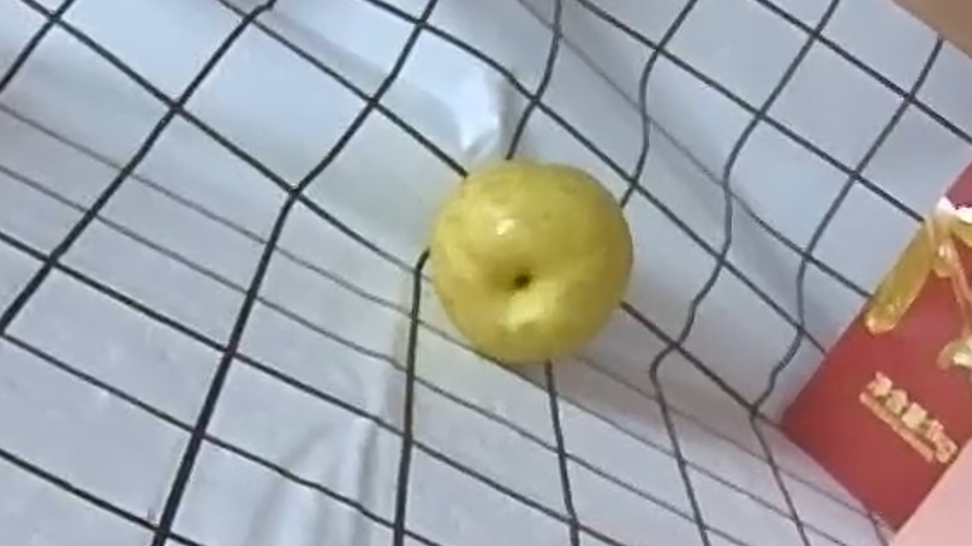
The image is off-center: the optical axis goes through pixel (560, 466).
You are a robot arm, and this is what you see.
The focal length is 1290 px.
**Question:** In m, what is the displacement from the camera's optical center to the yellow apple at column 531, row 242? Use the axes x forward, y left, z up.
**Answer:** (0.359, 0.005, 0.056)

